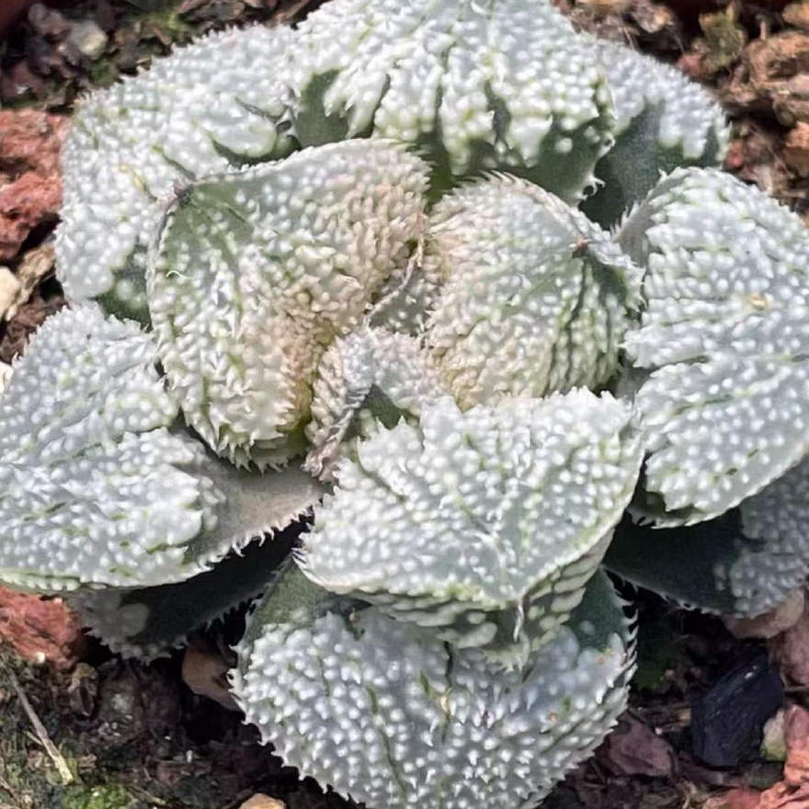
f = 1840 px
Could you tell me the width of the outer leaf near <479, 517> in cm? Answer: 2.3 centimetres
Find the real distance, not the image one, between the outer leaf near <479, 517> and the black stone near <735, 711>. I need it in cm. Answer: 4.1 centimetres
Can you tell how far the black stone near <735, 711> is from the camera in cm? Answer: 14.8 centimetres
